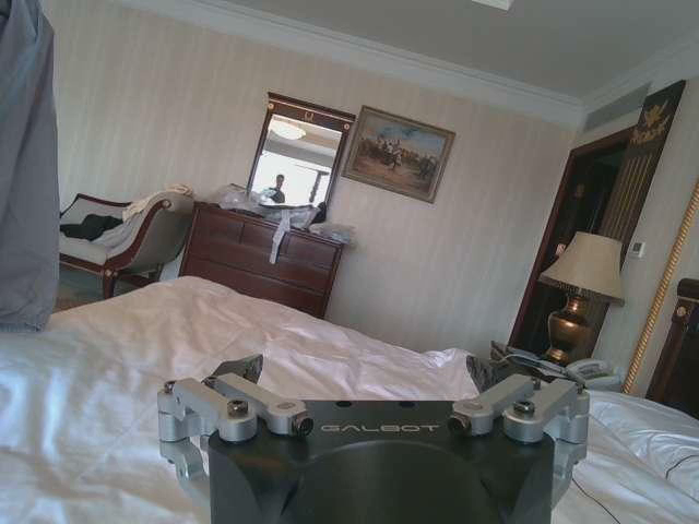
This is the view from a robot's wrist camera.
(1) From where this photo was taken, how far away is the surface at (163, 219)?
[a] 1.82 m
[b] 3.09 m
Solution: b
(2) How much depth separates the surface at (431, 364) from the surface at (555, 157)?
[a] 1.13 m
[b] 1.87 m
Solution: b
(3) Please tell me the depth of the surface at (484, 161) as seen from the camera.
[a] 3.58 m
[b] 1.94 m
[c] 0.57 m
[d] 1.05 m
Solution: a
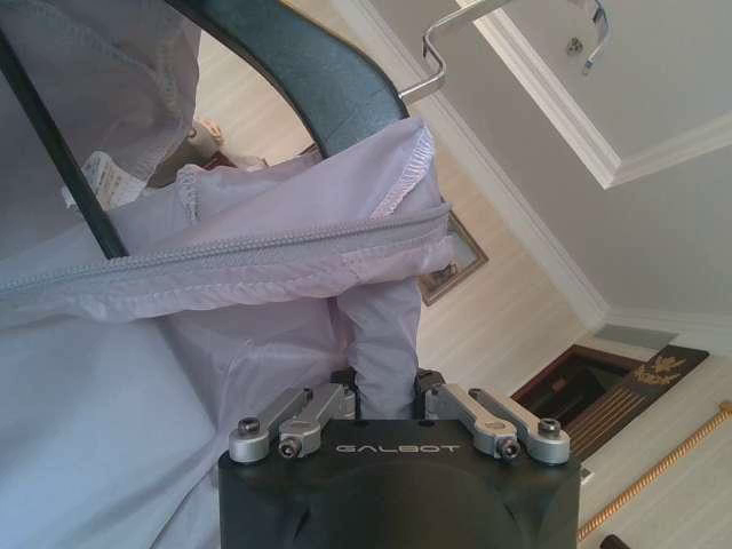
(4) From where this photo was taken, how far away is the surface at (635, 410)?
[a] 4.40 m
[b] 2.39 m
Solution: b
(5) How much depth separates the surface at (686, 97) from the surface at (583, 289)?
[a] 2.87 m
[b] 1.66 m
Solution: b
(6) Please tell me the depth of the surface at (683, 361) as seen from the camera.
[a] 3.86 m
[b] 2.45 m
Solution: b
